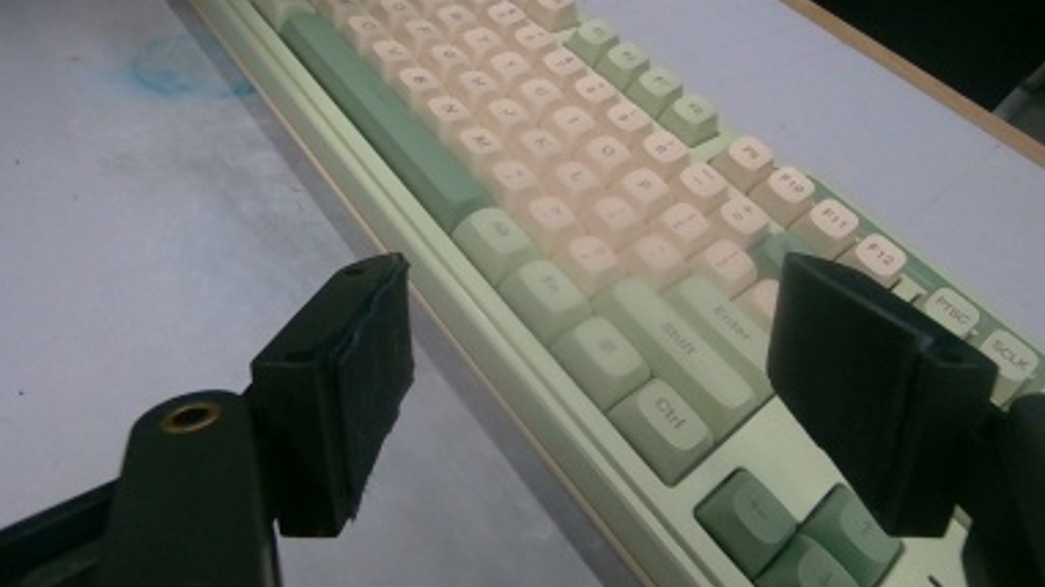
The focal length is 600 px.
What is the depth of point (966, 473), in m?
0.07
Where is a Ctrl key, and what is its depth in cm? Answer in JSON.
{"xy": [656, 421], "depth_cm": 14.5}
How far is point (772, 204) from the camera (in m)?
0.21
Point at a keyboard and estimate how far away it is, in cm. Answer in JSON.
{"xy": [596, 218], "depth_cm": 18.7}
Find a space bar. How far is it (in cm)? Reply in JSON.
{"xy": [431, 171], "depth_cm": 18.5}
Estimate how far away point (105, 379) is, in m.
0.15
